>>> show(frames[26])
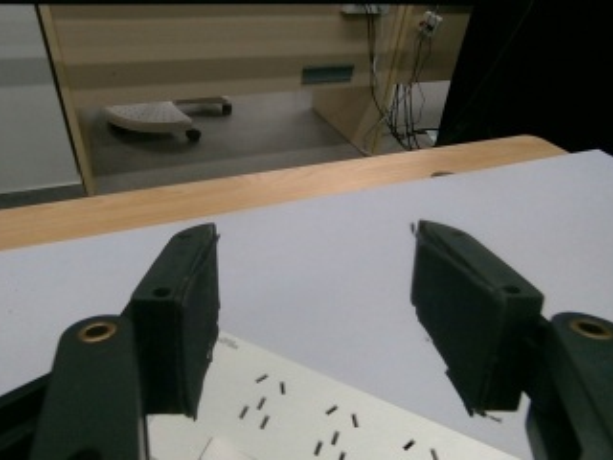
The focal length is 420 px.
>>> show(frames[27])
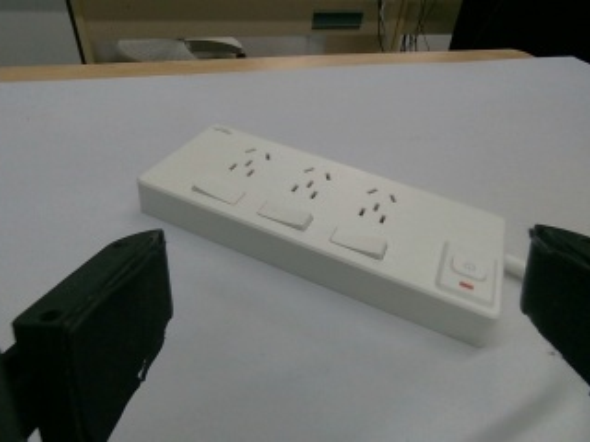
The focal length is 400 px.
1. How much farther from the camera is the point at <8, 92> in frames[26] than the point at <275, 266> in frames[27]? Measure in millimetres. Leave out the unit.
880
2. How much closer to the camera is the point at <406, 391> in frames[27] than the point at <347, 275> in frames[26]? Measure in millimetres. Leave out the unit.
181
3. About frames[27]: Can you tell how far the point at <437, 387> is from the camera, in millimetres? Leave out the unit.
183
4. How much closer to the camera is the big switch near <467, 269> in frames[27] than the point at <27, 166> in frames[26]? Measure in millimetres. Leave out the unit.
1036
